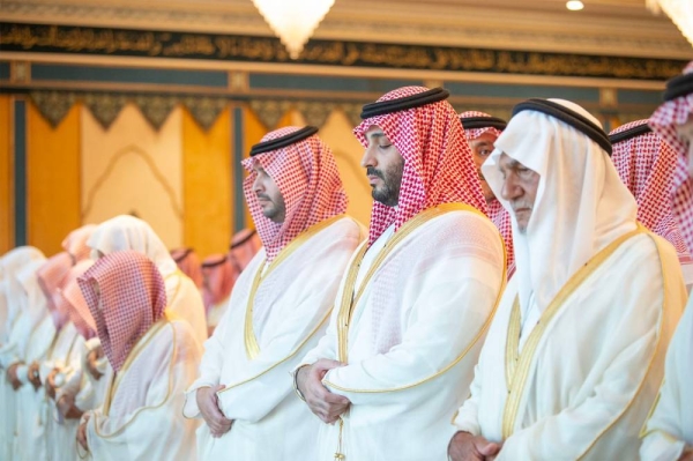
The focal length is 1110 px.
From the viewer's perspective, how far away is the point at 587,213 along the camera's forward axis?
254 centimetres

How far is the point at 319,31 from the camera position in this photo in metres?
10.4

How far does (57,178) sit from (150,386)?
19.1 feet

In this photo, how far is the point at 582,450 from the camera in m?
2.38

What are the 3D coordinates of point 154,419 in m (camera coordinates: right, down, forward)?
(-0.76, 0.75, 4.43)

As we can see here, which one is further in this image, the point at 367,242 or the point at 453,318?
the point at 367,242

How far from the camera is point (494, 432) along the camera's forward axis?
2.62 meters

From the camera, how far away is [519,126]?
2.65 metres

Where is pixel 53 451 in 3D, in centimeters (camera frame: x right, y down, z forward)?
(-160, 121, 609)

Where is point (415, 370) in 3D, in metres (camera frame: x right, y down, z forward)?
(0.19, 0.38, 3.01)

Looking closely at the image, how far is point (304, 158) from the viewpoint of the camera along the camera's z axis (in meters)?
4.17

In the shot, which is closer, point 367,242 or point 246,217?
point 367,242

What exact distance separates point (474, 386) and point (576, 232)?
0.51 m

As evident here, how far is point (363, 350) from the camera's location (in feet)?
10.6

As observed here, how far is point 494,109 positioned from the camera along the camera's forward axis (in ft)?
35.6

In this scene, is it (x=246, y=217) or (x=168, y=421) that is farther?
(x=246, y=217)

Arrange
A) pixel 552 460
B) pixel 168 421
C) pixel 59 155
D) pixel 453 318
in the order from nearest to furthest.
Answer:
pixel 552 460
pixel 453 318
pixel 168 421
pixel 59 155

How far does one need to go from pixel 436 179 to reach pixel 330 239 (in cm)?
81

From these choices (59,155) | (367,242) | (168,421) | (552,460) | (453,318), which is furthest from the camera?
(59,155)

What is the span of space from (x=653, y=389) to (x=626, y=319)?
0.53 feet

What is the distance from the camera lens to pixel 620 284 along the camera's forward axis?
2.47 metres

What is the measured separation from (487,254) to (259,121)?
741 cm

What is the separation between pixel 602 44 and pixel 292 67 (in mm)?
3188
